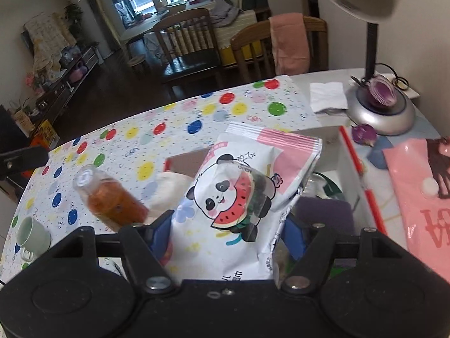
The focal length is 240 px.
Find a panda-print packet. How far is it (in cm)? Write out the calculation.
Pixel: (229, 220)
Edges: (188, 189), (284, 223)
Apparent span = √((284 - 188)² + (223 - 189)²) = 102 px
Physical span ≈ 5.7 cm
Distance from the camera = focal length · physical span / apparent span = 240 · 5.7 / 102 = 13.4 cm
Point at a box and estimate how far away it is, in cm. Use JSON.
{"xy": [339, 152], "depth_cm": 34.1}
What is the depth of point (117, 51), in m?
3.948
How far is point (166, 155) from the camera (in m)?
0.518
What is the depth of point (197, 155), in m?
0.353
